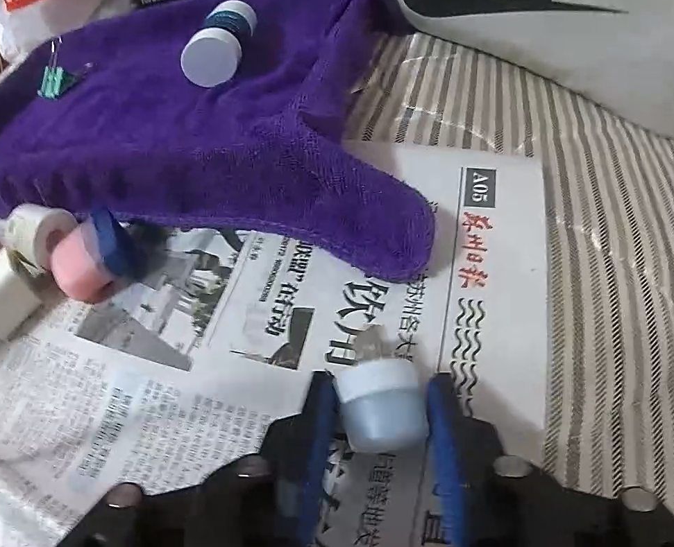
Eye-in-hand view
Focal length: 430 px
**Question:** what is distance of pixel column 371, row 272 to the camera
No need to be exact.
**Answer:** 15 centimetres

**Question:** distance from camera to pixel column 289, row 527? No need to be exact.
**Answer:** 7 centimetres

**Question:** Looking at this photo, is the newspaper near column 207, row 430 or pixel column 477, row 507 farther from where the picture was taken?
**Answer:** the newspaper near column 207, row 430

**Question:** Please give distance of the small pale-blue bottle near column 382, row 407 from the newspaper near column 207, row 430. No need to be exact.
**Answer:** 6 centimetres

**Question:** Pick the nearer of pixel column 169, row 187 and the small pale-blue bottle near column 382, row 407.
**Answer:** the small pale-blue bottle near column 382, row 407

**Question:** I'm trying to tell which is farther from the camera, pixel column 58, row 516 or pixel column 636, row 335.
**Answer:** pixel column 636, row 335

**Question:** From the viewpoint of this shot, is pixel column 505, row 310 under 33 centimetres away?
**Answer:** yes

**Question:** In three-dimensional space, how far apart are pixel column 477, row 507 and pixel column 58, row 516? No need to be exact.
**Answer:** 13 centimetres

